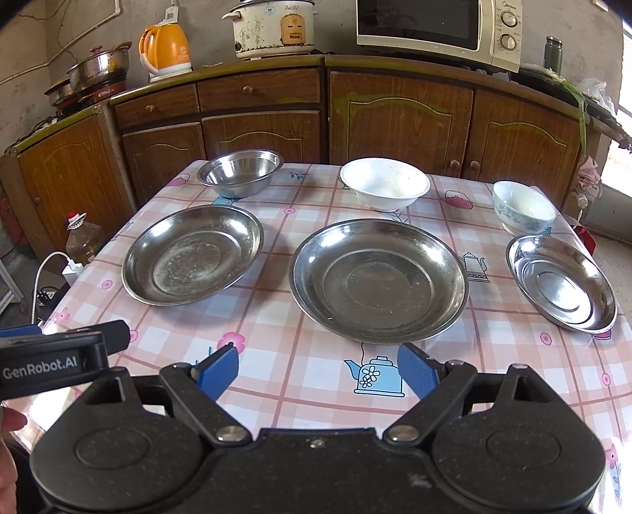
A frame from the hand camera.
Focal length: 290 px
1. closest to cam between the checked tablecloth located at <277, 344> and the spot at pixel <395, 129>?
the checked tablecloth located at <277, 344>
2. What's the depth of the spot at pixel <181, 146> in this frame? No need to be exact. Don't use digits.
eight hundred fifteen millimetres
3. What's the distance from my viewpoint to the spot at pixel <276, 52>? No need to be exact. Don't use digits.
seven hundred one millimetres
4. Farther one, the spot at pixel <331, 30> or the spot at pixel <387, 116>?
the spot at pixel <331, 30>
